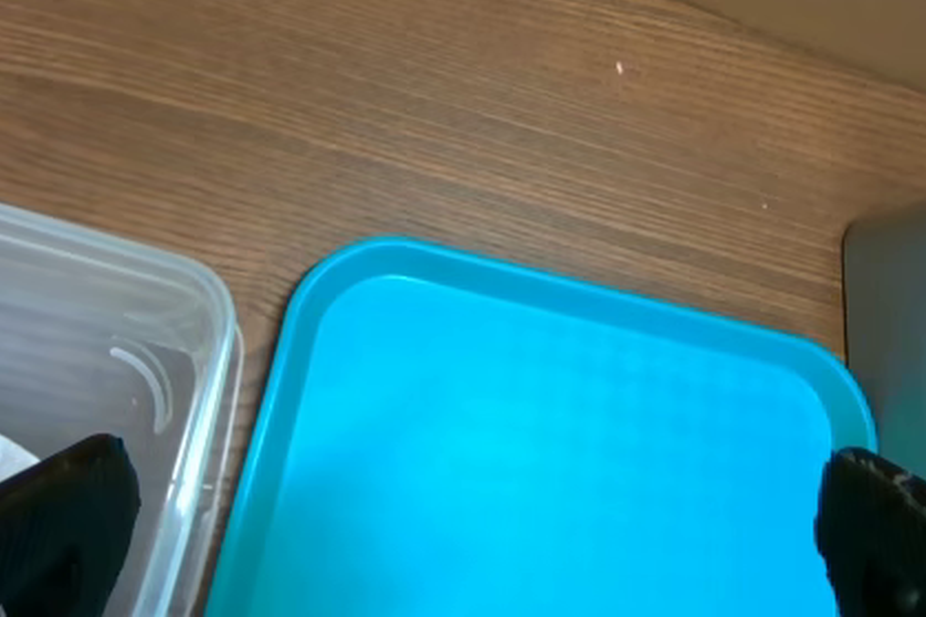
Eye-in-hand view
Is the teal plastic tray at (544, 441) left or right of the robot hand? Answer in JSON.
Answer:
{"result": "right"}
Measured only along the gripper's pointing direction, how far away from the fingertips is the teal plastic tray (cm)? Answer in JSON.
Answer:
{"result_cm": 18.3}
